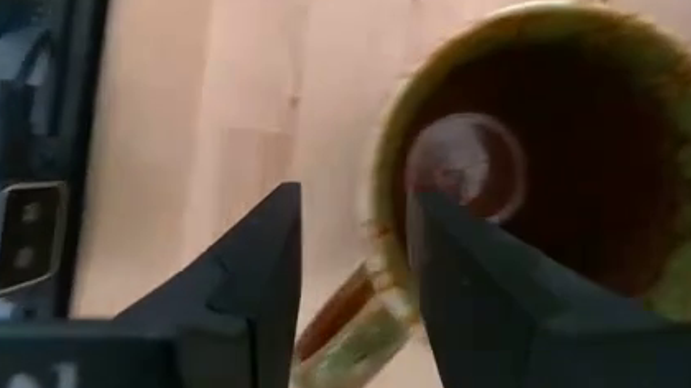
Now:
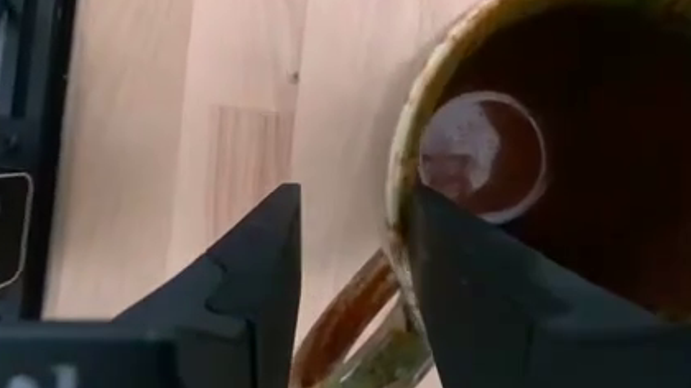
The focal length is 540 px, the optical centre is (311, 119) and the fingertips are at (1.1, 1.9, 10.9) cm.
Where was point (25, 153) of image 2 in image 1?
[59, 167]
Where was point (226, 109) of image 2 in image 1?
[234, 131]
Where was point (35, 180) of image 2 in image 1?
[67, 191]
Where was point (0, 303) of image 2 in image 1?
[37, 298]
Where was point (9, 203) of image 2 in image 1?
[46, 209]
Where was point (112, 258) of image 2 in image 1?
[133, 262]
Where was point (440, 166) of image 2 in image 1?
[436, 179]
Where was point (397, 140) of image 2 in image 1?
[367, 157]
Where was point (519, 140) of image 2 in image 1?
[498, 155]
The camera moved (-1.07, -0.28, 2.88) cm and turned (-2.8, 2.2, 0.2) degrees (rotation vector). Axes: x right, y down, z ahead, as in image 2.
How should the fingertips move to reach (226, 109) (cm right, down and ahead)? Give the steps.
Same point in image 1: (234, 131)
Lens distortion: small
Corrected for the turn = (234, 131) rotated by (2.8, -2.2, -0.2) degrees = (213, 105)
Shift in x = 213 − 226 = -13 px
Pixels from centre = 213 − 311 = -98 px
Depth = (focal length × move right − pixels from centre × move ahead) ÷ shift = (540 × (-1.07) − (-98) × 2.88) ÷ (-13) = (-577.8 − (-282.24)) ÷ (-13) = -295.56 ÷ (-13) = 22.7 cm
Right of the camera = (x − centre x) × depth ÷ focal length = (226 − 311) × 22.7 ÷ 540 = -3.6 cm
Down from the camera = (y − centre y) × depth ÷ focal length = (109 − 119) × 22.7 ÷ 540 = -0.4 cm
From the fingertips = (right, down, depth) − fingertips = (-3.6, -0.4, 22.7) − (1.1, 1.9, 10.9) = (-4.7, -2.3, 11.8) cm
Would the fingertips close on that exact spot? no
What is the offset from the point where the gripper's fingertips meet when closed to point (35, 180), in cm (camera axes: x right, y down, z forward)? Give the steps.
Same point in image 1: (67, 191)
Lens distortion: small
Corrected for the turn = (67, 191) rotated by (2.8, -2.2, -0.2) degrees = (43, 166)
Shift in y = 166 − 180 = -14 px
Pixels from centre = 166 − 119 = 47 px
Depth = (focal length × move down − pixels from centre × move ahead) ÷ shift = (540 × (-0.28) − 47 × 2.88) ÷ (-14) = (-151.2 − 135.36) ÷ (-14) = -286.56 ÷ (-14) = 20.5 cm
Right of the camera = (x − centre x) × depth ÷ focal length = (35 − 311) × 20.5 ÷ 540 = -10.5 cm
Down from the camera = (y − centre y) × depth ÷ focal length = (180 − 119) × 20.5 ÷ 540 = 2.3 cm
From the fingertips = (right, down, depth) − fingertips = (-10.5, 2.3, 20.5) − (1.1, 1.9, 10.9) = (-11.6, 0.4, 9.6) cm
Would the fingertips close on that exact spot? no
